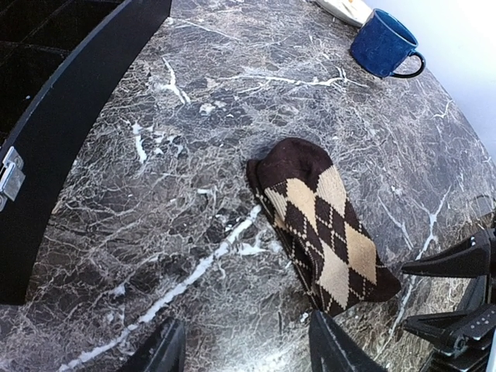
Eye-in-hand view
Should a gripper that must stay clear of the blue mug avoid moving right from the sock at x=297, y=185, as seen by the camera?
1. yes
2. no
1.
Moving the blue mug the greatest distance sideways to touch a side border, which border, right or left, would it touch?
1. right
2. left
2.
Which side edge, left or right, could the black divided box at x=59, y=88 reach only after the longer sideways trip?
1. left
2. right
2.
Would the blue mug need a longer hook than the sock at x=297, y=185 to pull it in to the camera?
1. no
2. yes
2.
With fake shallow focus locked on the nearest part of the scene, which of the sock at x=297, y=185 or the blue mug would look crisper?
1. the blue mug
2. the sock
2.
Which half of the frame is the worse place to drop a tool that must not touch the part of the black divided box at x=59, y=88, right or left?
1. left
2. right
1.
